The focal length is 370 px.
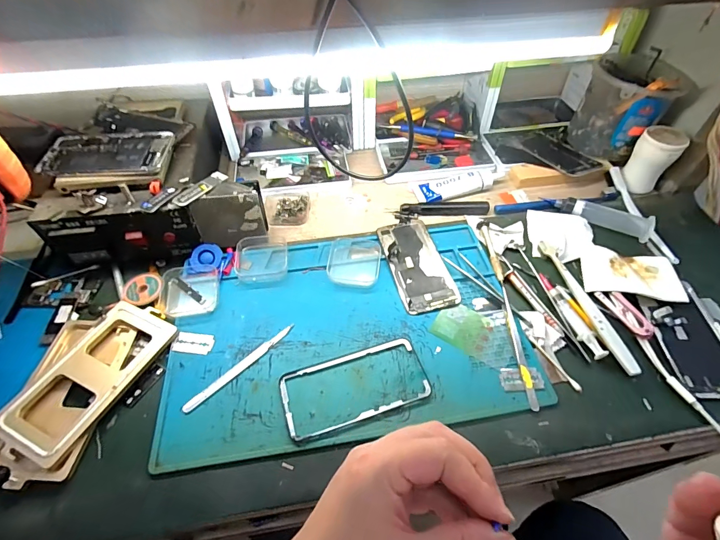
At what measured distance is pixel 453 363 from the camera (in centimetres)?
38.3

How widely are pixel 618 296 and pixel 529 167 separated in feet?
0.795

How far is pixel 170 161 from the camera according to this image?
1.479 feet

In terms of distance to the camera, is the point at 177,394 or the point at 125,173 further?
the point at 125,173

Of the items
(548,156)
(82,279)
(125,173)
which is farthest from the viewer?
(548,156)

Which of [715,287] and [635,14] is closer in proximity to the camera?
[715,287]

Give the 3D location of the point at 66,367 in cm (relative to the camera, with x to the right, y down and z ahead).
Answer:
(-29.1, 9.7, 36.8)

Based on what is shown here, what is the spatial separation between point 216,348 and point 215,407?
65 mm

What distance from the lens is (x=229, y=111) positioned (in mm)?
546

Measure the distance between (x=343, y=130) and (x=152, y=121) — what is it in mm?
299

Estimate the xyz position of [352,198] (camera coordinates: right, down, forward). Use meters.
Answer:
(-0.011, -0.107, 0.556)

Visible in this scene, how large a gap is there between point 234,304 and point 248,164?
0.271m

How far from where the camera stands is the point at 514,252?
1.566ft

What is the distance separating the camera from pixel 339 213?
539 mm

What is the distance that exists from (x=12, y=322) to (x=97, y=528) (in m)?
0.259

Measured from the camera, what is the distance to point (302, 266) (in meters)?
0.461

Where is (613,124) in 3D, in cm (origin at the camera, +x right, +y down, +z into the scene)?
(36.7, -21.0, 53.8)

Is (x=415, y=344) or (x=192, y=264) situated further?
(x=192, y=264)

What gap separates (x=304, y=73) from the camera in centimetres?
55.4

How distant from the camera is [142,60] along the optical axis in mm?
430

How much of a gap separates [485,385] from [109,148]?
0.491m

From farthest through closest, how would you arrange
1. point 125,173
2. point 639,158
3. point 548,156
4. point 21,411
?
point 548,156 > point 639,158 > point 125,173 > point 21,411

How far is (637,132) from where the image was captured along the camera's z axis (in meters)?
0.532
